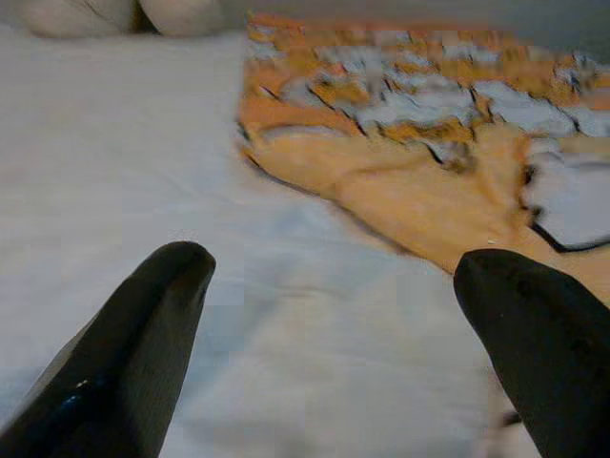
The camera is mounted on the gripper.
Say the depth of the spot at pixel [352, 400]. In m, please. 0.206 m
Which is nearer to the camera, would you say: the spot at pixel [549, 285] or the spot at pixel [559, 138]? the spot at pixel [549, 285]
Is it the spot at pixel [65, 27] or the spot at pixel [423, 179] that's farther from the camera? the spot at pixel [65, 27]
Please tell me the depth of the spot at pixel [503, 109] as seen from the camera. In m, please. 0.579 m
